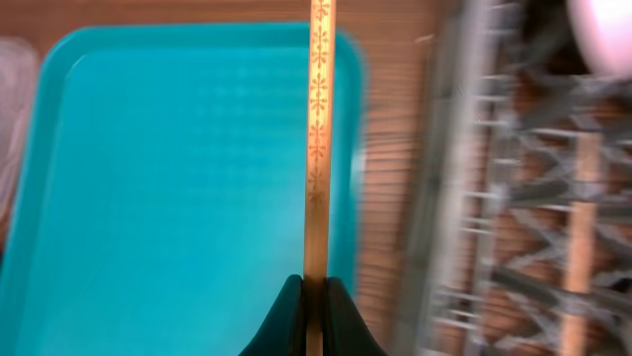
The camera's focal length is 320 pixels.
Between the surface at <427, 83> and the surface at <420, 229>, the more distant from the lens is the surface at <427, 83>.
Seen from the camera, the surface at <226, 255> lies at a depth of 258 millimetres.
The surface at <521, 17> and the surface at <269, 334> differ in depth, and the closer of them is the surface at <269, 334>.
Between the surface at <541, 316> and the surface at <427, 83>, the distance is 186 millimetres.
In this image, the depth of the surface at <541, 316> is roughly 216 millimetres.
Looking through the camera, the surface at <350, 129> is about 250 millimetres away.
